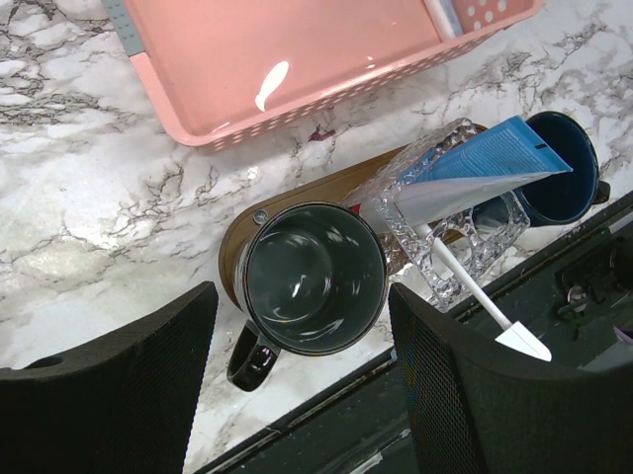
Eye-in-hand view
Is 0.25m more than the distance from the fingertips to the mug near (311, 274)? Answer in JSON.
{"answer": true}
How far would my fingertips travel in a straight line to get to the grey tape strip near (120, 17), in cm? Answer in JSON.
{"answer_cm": 20.4}
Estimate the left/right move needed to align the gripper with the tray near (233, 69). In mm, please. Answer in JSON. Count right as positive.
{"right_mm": -67}
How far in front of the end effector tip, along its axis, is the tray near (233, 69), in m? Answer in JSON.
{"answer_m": 0.244}
